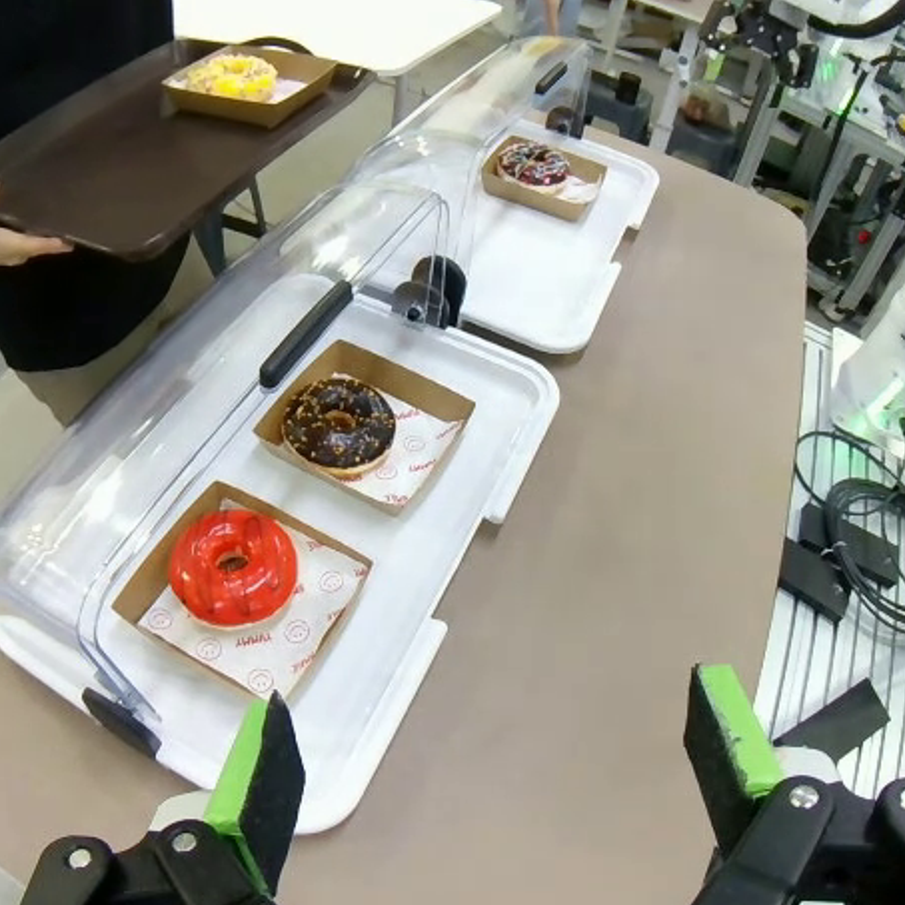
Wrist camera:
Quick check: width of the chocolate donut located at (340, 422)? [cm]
9.3 centimetres

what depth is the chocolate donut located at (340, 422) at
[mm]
592 millimetres

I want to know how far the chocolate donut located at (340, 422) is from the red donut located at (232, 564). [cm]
15.5 centimetres

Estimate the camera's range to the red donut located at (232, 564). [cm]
50.5 centimetres

